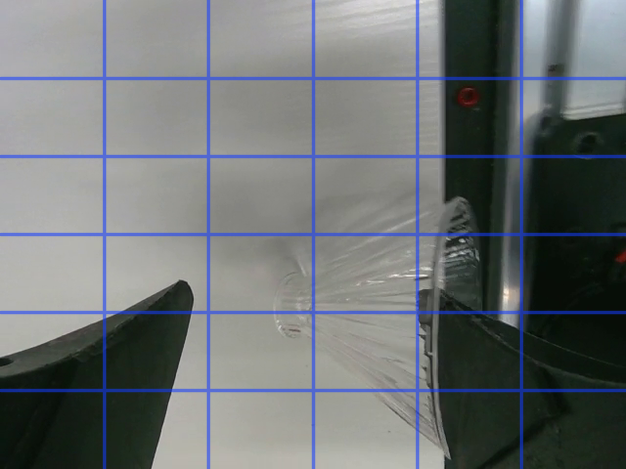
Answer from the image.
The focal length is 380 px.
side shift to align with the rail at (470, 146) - Right 7 cm
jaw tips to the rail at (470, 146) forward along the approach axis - 5 cm
